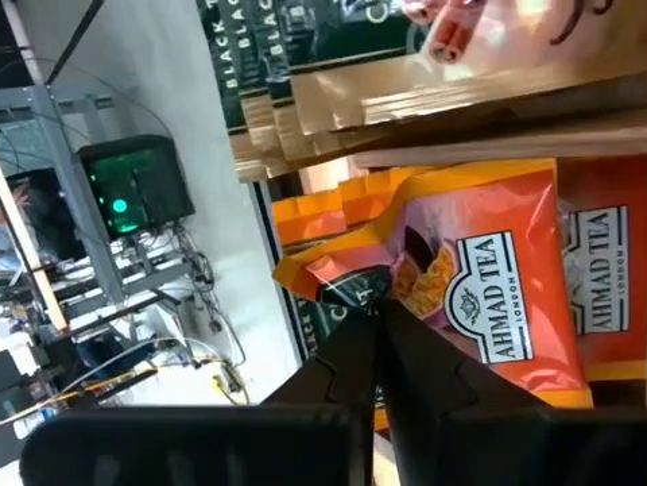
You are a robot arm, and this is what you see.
Between the spot at column 200, row 358 and the spot at column 496, row 388, the more distant from the lens is the spot at column 200, row 358.
Seen from the camera, the spot at column 460, row 169 lies at a depth of 0.095 metres.
The distance from the camera to the spot at column 20, row 213 exceeds that to the spot at column 271, row 60 by 2.126 metres.
Straight-line distance, the spot at column 200, row 358 to the spot at column 177, row 243: 0.847 metres.
The vector from the spot at column 271, row 60 to the spot at column 20, row 213 has a length of 2.600 metres.
Between the spot at column 561, row 93 and the spot at column 177, row 243, the one more in the foreground is the spot at column 561, row 93.
